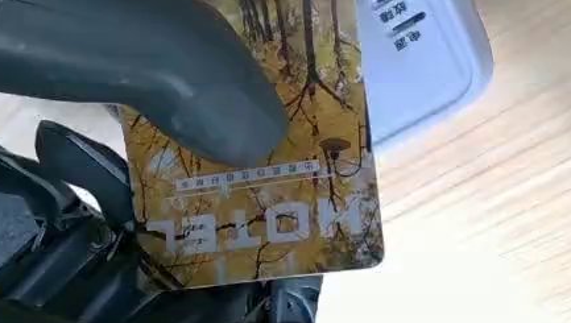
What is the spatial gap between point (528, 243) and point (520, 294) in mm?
42

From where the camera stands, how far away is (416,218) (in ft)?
0.821

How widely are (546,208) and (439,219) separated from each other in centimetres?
4.6

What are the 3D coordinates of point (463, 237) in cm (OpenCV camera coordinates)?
(8.1, 3.5, 26.0)

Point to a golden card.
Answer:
(274, 176)

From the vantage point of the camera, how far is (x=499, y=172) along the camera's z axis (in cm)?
23.4

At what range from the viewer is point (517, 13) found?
7.45 inches

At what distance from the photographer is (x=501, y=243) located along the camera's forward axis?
0.264 metres

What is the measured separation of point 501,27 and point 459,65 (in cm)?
3.2

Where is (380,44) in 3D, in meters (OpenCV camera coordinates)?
(0.028, -0.034, 0.172)

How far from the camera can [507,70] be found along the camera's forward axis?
203 millimetres

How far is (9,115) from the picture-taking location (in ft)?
0.636

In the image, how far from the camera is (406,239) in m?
0.259

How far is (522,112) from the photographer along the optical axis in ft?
0.703

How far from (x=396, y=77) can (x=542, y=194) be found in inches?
4.29
